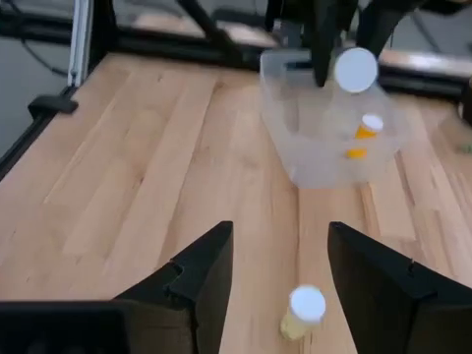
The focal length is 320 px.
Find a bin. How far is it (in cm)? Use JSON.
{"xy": [336, 147], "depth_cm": 33.7}
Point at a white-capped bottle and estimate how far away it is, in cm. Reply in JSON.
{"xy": [305, 310], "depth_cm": 23.0}
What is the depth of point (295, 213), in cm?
36.3
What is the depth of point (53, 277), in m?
0.285
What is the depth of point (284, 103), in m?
0.504
